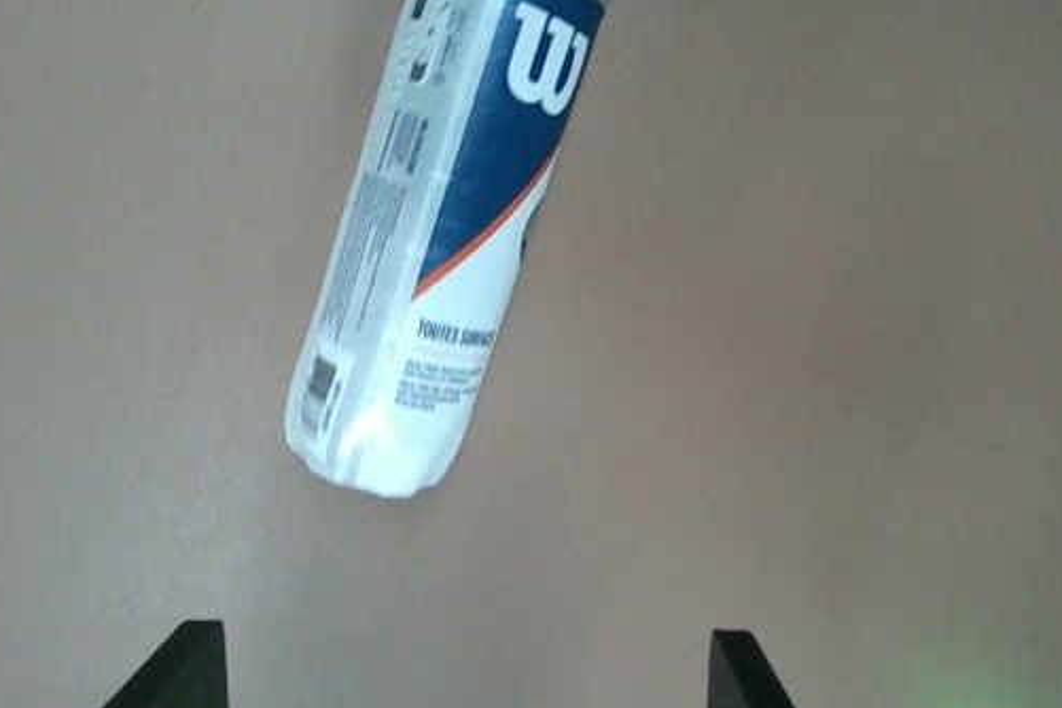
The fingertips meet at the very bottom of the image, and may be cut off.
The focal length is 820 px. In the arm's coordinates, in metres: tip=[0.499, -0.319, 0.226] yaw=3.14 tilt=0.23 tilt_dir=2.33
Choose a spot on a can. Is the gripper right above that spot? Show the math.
Can: at (439, 213)
Going straight down, the gripper lands at: (424, 419)
Error right in the picture ≈ 0.009 m
Error up in the picture ≈ 0.079 m
Picture right, in the arm's axes = (cos(yaw), sin(yaw)) = (cos(3.14), sin(3.14)) = (-1.000, 0.002)
Picture up, in the arm's axes = (-sin(yaw), cos(yaw)) = (-0.002, -1.000)
Move = error right × picture right + error up × picture up = 0.009 × (-1.000, 0.002) + 0.079 × (-0.002, -1.000) = (-0.009, -0.079) m
New position = tip + move = (0.499, -0.319) + (-0.009, -0.079) = (0.490, -0.398) m
Distance to move = √((-0.009)² + (-0.079)²) = 0.080 m
Lined up (within 0.02 m)? 0.080 ≥ 0.02, so no
